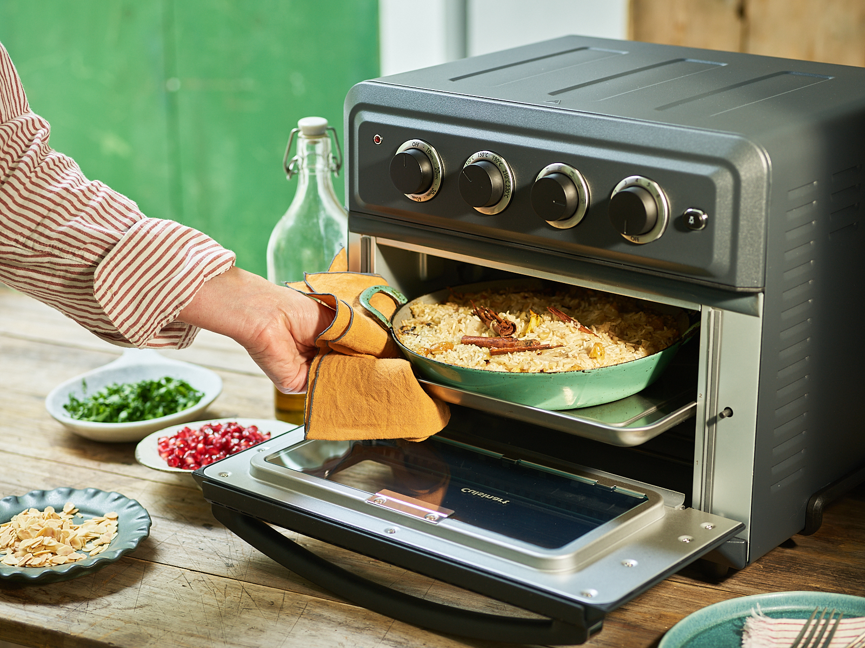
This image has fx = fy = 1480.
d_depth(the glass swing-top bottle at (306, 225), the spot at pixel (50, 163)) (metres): 0.2
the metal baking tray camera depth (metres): 1.2
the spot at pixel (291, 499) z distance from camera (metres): 1.3
